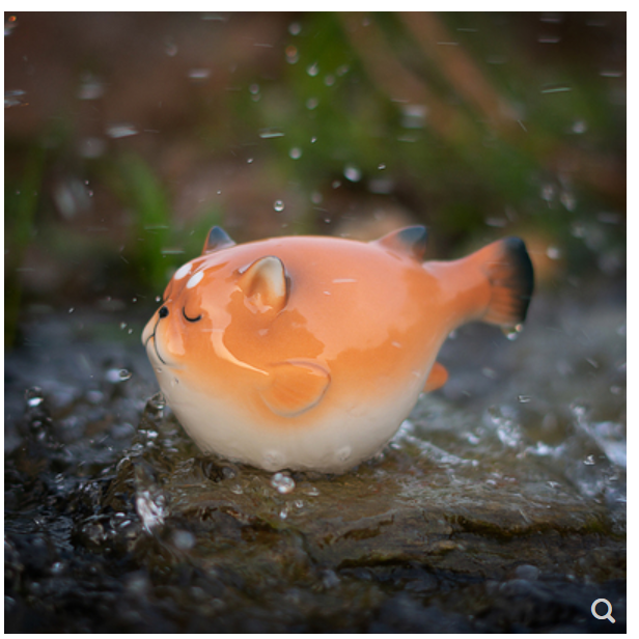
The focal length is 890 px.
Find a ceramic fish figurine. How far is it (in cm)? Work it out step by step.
Position in the image: (320, 338)
Edges: (161, 385), (531, 279)
Apparent span = sqrt((531 - 161)^2 + (385 - 279)^2) = 385 px
Real span ≈ 10.0 cm
Distance from the camera = focal length * real span / apparent span = 890 * 10.0 / 385 = 23.1 cm
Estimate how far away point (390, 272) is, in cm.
24.0
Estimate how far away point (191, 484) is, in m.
0.237
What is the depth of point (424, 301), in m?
0.242
